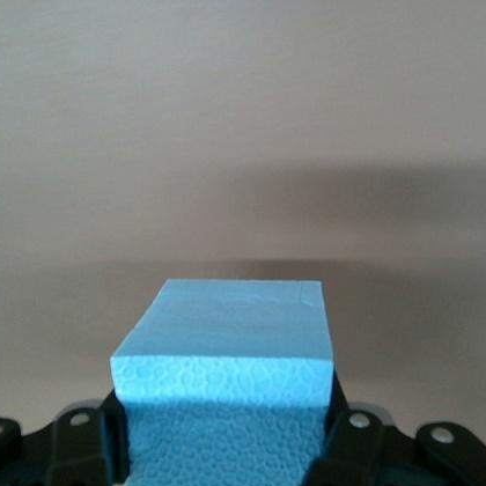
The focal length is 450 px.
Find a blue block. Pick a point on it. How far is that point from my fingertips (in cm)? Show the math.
Where the fingertips would meet: pixel (237, 377), depth ≈ 16.4 cm
Blue block: pixel (223, 368), depth ≈ 11.7 cm
Forward = object depth - fingertip depth = 11.7 - 16.4 = -4.7 cm
Right of the fingertips ≈ 0.0 cm
Down from the fingertips ≈ -1.9 cm
Straight-line distance = √(forward² + right² + down²) = √((-4.7)² + 0.0² + (-1.9)²) = 5.1 cm
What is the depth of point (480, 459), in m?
0.098
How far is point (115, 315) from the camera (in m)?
0.245
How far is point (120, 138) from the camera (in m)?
0.223
